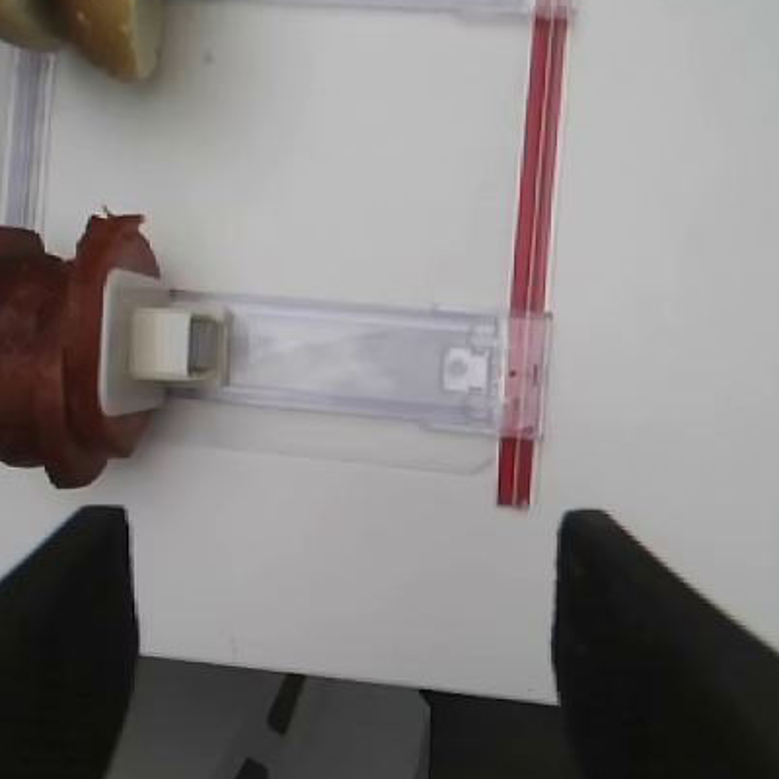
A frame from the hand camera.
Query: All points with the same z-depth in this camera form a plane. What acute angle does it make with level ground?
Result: 4°
